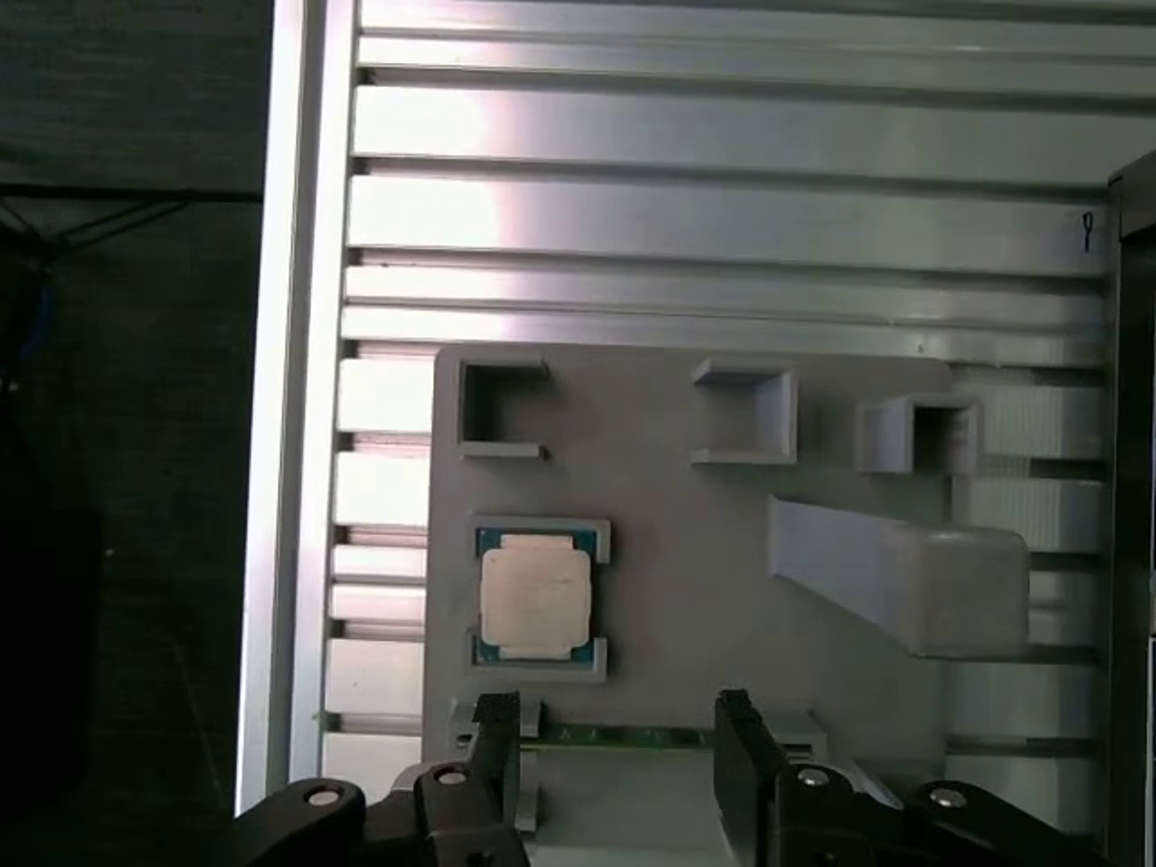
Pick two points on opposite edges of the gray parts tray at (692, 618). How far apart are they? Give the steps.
True span ≈ 15.5 cm
Opposite edges: (682, 725), (694, 352)
Span in pixels = sqrt((694 - 682)^2 + (725 - 352)^2) = 373 px
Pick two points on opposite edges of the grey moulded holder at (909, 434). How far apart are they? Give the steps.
True span ≈ 4.6 cm
Opposite edges: (857, 434), (979, 434)
Span in pixels = 979 - 857 = 122 px
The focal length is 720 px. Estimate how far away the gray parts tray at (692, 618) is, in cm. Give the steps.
Distance from the camera = focal length * true span / span in pixels = 720 * 15.5 / 373 = 29.9 cm
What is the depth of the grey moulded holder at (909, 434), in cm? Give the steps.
Distance from the camera = focal length * true span / span in pixels = 720 * 4.6 / 122 = 27.1 cm
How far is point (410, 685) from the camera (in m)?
0.304
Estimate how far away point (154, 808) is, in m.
1.135
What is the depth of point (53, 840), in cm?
113.5
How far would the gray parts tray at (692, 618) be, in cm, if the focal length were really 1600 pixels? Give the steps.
Distance from the camera = focal length * true span / span in pixels = 1600 * 15.5 / 373 = 66.5 cm
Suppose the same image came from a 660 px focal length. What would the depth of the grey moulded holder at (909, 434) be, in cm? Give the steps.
Distance from the camera = focal length * true span / span in pixels = 660 * 4.6 / 122 = 24.9 cm
